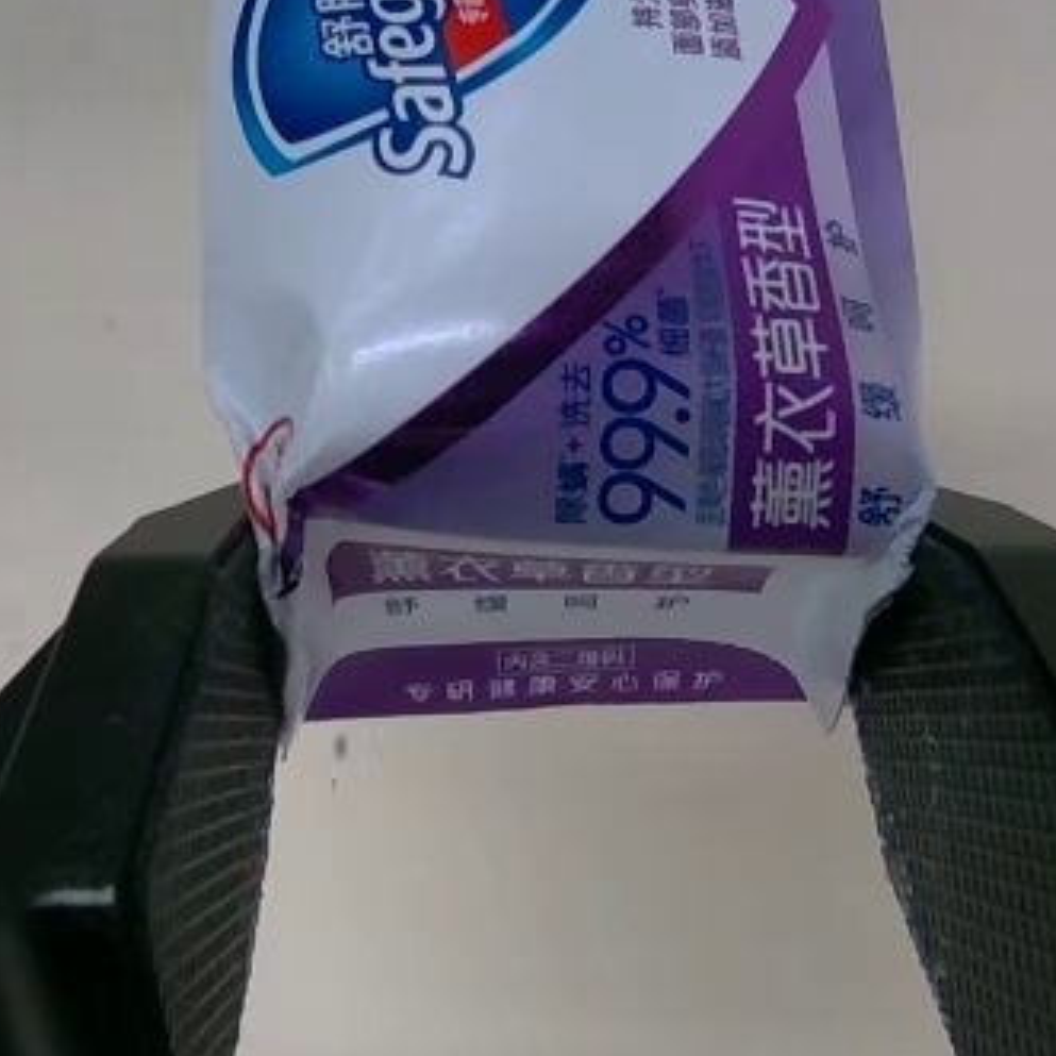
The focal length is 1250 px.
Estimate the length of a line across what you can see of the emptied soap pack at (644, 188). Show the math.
Actual size: about 4.9 cm
Endpoints: (208, 188), (901, 188)
Apparent size = 901 - 208 = 693 px
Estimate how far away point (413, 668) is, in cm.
9.1
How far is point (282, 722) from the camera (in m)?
0.097
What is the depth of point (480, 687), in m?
0.093
